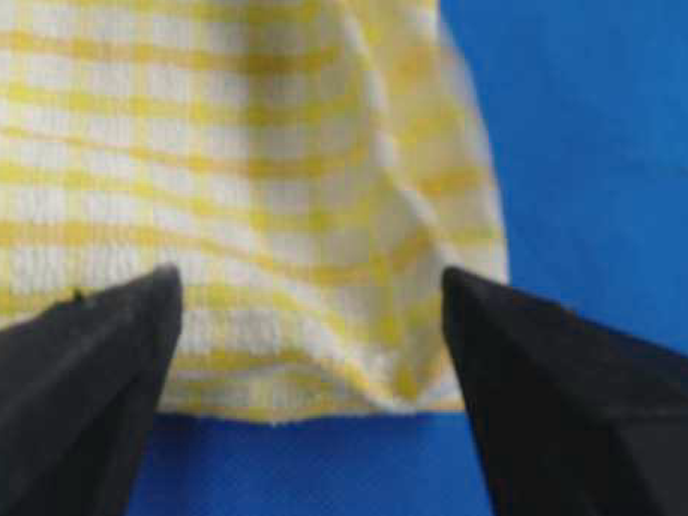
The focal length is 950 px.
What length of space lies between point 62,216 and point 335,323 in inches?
2.37

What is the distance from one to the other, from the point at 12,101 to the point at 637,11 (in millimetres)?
166

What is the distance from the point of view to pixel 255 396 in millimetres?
192

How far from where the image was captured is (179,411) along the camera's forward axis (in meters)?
0.192

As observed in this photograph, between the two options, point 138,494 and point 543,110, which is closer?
point 138,494

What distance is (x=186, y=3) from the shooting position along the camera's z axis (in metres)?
0.231

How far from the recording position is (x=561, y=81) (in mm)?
249

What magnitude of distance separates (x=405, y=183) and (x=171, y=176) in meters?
0.052

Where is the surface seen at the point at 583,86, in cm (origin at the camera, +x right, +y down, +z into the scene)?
(6.2, -4.4, 25.0)

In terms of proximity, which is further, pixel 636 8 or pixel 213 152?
pixel 636 8

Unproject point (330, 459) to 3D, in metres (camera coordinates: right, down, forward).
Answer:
(-0.003, 0.042, 0.200)

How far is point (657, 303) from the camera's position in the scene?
0.760 ft

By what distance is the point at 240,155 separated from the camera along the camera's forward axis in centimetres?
22.1

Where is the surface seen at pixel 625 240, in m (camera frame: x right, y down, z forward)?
(0.069, -0.004, 0.236)

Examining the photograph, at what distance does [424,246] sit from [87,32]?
9.4 cm

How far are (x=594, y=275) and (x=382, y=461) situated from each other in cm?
7.0

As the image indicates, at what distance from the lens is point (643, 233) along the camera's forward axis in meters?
0.238

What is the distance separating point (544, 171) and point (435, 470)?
0.263 ft

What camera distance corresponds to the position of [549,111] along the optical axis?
0.244m

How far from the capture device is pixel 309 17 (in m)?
0.233

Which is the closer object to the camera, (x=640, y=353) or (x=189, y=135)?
(x=640, y=353)

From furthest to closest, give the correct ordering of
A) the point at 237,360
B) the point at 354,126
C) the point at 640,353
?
the point at 354,126 > the point at 237,360 > the point at 640,353

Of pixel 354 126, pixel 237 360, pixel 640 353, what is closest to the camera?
pixel 640 353
